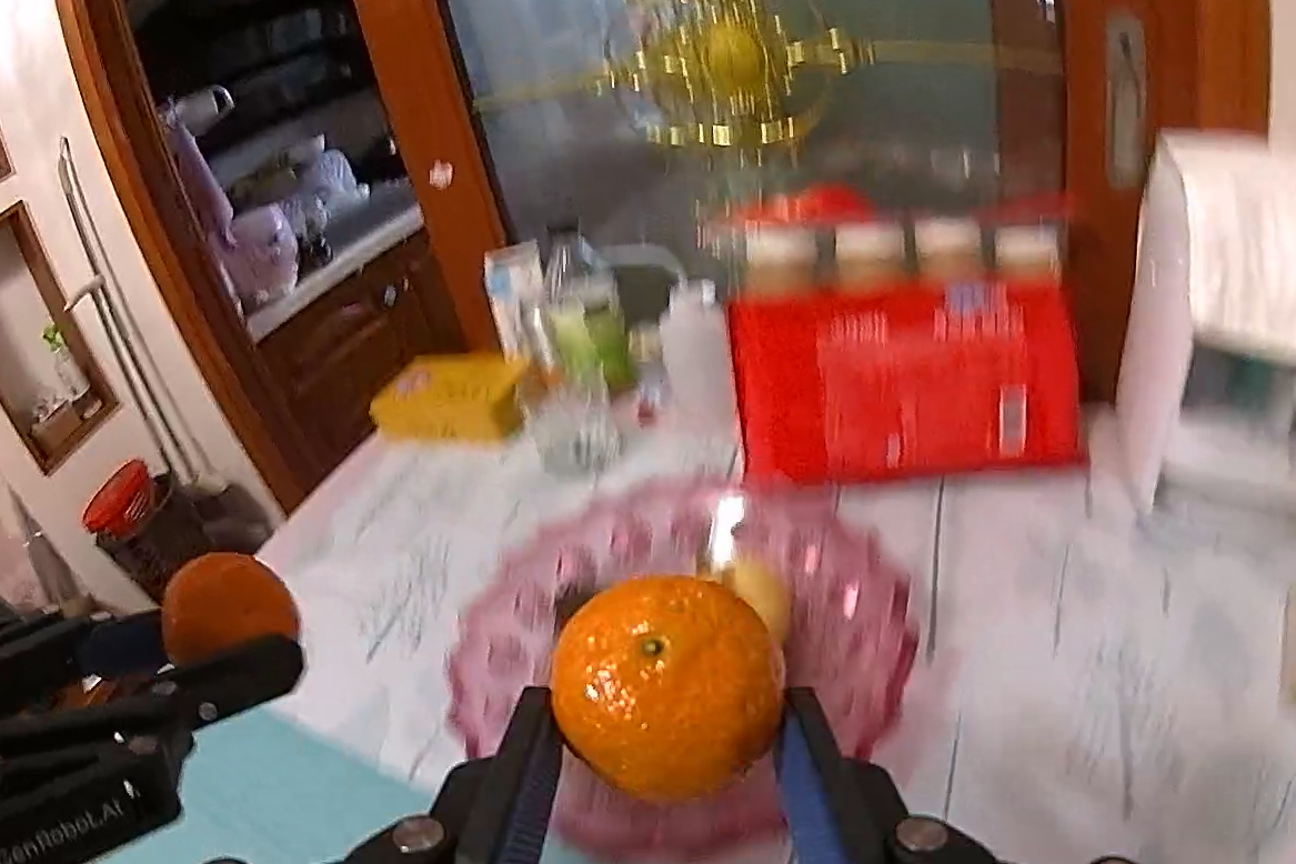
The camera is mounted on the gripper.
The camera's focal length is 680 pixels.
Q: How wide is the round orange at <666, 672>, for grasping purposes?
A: 3.6 centimetres wide.
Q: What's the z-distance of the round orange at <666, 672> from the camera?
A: 10.0 centimetres or so.
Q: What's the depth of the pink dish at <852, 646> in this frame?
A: Roughly 38.6 centimetres.
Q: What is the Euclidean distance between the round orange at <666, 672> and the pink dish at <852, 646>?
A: The distance is about 31.1 centimetres.
